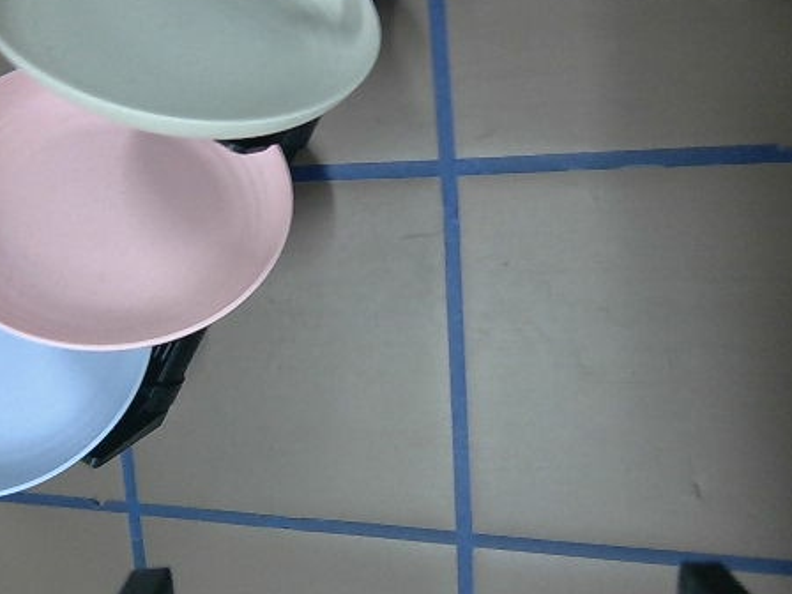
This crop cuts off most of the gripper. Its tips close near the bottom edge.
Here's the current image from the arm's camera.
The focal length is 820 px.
In the wrist cam, what up/down offset separates the end effector's pointing axis from the cream plate at (167,9), in centimeters? Digits only. Positive means up. -> +16.9
Give the along-axis distance from the fingertip plane to the cream plate at (167,9). In centimeters, please. Digits only. -> 27.8
How far should you strafe to line up with the pink plate at (94,232), in centimeters? Digits only. Positive means left. -> +16.2
As viewed from the wrist camera, by how much is the pink plate at (94,232) above or below the gripper's line, in centimeters? Digits only. Count up as positive. -> +5.4
Need depth of the pink plate at (94,232) from the camera. In centimeters, please. Digits only. -> 46.0
